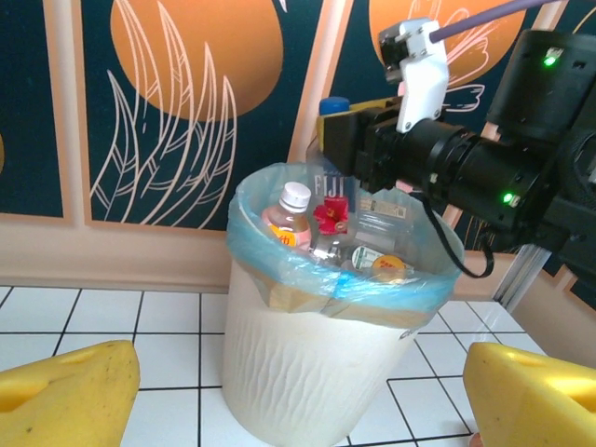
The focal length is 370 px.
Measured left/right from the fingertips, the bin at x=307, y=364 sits 9mm right.
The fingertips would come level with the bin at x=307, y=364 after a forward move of 203mm.
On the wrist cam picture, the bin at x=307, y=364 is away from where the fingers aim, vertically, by 220mm down.
